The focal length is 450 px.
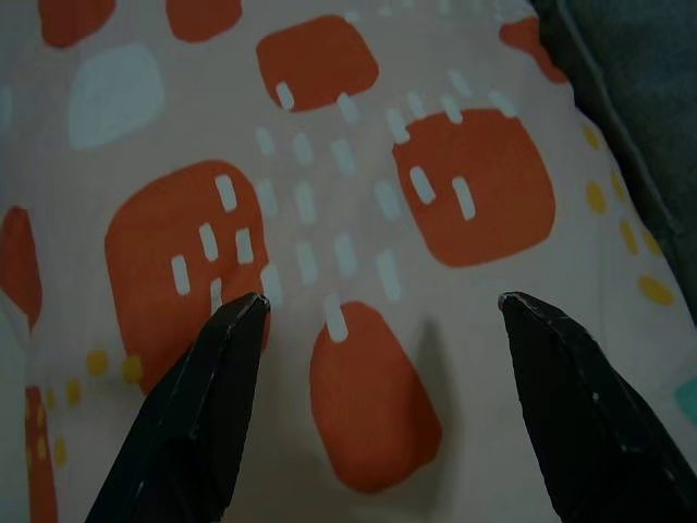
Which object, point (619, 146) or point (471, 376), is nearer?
point (471, 376)

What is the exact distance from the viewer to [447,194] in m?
0.181

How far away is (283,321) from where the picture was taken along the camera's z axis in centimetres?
16.0

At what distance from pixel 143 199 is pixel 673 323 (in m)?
0.226

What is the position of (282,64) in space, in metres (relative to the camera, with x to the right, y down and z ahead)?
(-0.032, -0.091, 0.205)

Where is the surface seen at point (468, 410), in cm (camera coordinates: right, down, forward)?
(4.2, 5.3, 15.6)

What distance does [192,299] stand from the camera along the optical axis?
16.3 centimetres

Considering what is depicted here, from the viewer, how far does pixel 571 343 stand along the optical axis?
0.271ft

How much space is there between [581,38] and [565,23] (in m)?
0.017

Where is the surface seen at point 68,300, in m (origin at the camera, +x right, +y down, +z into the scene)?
(-0.106, 0.015, 0.165)

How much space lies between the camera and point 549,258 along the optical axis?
178 mm

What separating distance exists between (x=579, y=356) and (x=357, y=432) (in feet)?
0.298

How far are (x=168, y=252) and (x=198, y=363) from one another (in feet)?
0.335

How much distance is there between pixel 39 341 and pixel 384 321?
5.08 inches

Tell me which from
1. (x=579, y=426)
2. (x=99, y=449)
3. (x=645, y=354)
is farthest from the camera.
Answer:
(x=645, y=354)

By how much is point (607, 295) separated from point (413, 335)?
85 mm

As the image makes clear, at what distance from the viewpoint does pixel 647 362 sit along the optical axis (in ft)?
0.570

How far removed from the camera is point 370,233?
0.174 m

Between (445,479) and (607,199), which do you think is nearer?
(445,479)

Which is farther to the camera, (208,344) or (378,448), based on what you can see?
(378,448)

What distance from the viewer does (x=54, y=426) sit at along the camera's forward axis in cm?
15.6

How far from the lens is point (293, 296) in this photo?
16.3cm

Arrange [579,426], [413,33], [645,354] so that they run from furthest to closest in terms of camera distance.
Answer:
1. [413,33]
2. [645,354]
3. [579,426]
